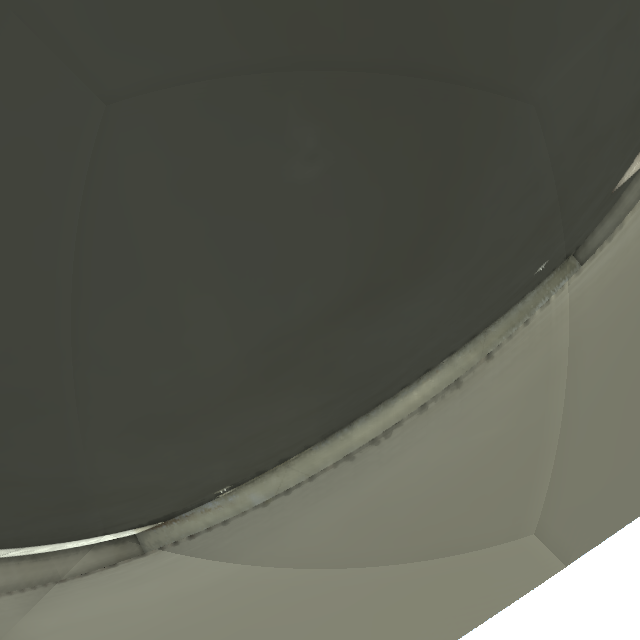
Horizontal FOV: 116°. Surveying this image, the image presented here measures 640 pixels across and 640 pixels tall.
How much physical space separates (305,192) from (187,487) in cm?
77.1

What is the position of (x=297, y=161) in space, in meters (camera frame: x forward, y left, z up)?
(0.127, 0.010, 0.070)

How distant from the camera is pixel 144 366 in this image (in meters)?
0.185

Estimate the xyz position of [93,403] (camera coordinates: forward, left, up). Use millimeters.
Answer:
(181, 161, -60)

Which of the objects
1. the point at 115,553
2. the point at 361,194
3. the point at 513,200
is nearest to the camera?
the point at 361,194

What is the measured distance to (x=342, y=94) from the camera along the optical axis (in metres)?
0.107

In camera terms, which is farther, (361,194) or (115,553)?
(115,553)

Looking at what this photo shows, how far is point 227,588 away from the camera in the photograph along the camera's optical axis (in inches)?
1.62

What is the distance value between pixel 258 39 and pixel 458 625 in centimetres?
12.7

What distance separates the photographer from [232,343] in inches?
8.91

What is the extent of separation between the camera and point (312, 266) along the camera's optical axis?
0.203 meters

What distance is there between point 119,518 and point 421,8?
103.5 centimetres

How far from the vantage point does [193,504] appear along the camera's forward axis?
1108 mm

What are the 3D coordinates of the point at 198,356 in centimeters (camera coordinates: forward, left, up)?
(21.4, 8.7, -2.6)

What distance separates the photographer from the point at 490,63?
119 mm

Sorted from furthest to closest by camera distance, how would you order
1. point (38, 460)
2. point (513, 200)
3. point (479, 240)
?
point (479, 240)
point (513, 200)
point (38, 460)

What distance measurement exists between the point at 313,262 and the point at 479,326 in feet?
4.148

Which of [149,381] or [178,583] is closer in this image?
[178,583]

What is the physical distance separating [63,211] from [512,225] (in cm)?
47.5

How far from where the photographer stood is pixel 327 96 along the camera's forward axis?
0.344 feet

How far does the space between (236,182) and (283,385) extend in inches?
11.43

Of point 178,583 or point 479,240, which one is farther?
point 479,240

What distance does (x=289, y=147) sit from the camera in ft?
0.389
